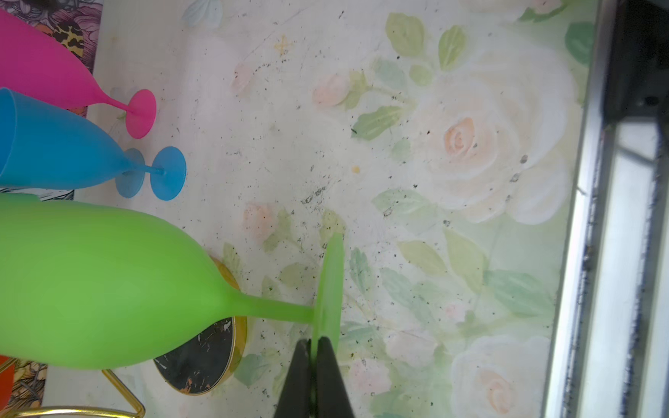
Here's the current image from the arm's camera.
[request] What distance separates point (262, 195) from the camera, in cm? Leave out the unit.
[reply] 30.2
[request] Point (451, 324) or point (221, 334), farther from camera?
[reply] point (221, 334)
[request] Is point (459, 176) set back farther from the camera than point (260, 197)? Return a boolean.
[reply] False
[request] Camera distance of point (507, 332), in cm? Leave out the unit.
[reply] 21.8
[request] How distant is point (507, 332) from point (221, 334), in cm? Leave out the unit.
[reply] 27.7
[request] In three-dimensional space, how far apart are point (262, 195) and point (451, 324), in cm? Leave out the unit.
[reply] 22.7
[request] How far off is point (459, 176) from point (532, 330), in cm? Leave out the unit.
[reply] 12.5
